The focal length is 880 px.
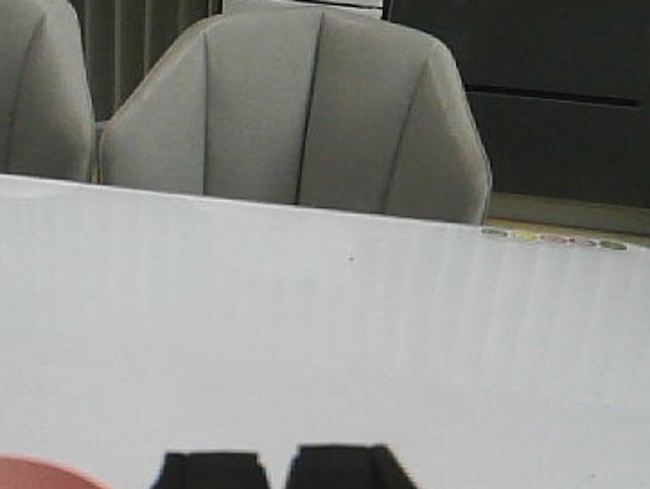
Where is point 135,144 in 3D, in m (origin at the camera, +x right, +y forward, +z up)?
(-0.234, 1.081, 0.123)

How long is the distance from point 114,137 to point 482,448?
70.0 cm

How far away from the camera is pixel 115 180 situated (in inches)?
42.22

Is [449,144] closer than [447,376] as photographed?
No

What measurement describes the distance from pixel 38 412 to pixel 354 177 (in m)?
0.715

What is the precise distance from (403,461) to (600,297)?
1.102 ft

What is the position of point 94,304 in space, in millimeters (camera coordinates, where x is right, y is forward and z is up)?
(-166, 625, -43)

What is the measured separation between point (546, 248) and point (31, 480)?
2.008 ft

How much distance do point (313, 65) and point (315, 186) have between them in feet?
0.522

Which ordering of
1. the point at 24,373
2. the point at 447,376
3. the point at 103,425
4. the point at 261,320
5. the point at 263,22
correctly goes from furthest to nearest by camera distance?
1. the point at 263,22
2. the point at 261,320
3. the point at 447,376
4. the point at 24,373
5. the point at 103,425

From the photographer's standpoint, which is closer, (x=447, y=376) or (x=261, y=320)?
(x=447, y=376)

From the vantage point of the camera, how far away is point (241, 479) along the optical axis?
103 mm

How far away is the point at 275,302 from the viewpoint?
0.666 meters

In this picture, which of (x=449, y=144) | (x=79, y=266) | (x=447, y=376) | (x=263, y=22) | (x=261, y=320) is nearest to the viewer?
(x=447, y=376)

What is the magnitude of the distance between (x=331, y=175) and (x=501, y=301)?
47.9cm

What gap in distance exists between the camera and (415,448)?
49.9cm

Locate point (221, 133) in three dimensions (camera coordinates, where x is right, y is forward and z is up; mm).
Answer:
(-135, 1148, 144)

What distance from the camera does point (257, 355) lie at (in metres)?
0.581

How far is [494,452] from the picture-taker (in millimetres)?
506

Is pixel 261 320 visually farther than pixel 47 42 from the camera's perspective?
No

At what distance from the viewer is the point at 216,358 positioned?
0.569m

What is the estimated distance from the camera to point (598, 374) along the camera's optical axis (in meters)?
0.618

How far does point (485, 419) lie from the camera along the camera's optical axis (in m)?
0.540
